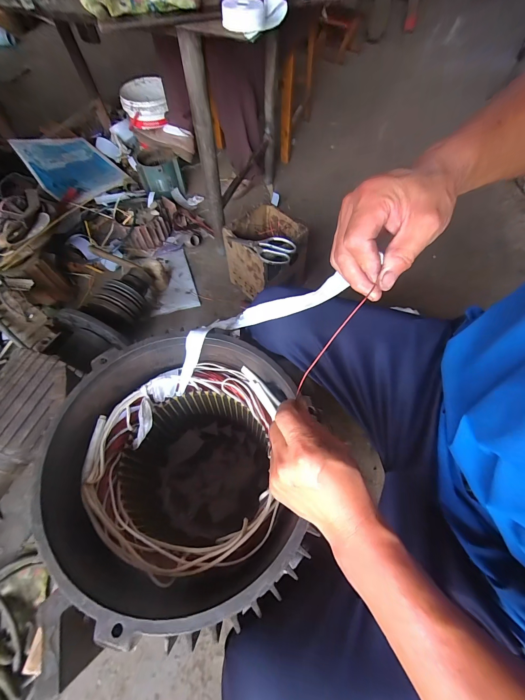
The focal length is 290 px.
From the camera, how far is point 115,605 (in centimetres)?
30.0

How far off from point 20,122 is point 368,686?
7.376 feet

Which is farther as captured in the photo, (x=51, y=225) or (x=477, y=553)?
(x=51, y=225)

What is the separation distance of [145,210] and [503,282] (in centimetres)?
134.9

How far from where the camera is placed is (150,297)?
3.479 ft

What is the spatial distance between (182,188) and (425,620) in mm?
1549

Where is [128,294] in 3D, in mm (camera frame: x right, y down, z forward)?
(-396, -164, 861)

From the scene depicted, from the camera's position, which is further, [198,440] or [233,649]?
[198,440]

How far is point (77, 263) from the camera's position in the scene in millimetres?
1126

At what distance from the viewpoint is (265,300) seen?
16.35 inches

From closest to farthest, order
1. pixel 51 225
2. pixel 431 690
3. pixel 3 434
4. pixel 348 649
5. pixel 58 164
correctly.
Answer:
pixel 431 690, pixel 348 649, pixel 3 434, pixel 51 225, pixel 58 164

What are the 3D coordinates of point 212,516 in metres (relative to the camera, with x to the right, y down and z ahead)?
(-0.126, 0.420, 0.736)

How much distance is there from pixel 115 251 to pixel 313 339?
101.2 cm

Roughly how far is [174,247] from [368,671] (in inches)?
47.72

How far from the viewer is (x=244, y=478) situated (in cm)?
74.5

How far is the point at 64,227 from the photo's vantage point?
118.0 cm

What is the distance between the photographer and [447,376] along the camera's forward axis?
372mm

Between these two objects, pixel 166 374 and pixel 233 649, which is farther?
pixel 166 374

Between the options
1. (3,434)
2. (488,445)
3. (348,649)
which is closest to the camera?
(488,445)

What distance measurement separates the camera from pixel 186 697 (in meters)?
0.574

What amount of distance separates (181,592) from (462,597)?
0.304 m

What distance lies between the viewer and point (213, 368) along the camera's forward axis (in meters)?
0.511

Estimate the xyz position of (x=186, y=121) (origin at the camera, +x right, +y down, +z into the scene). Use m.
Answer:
(-0.317, -0.948, 1.212)
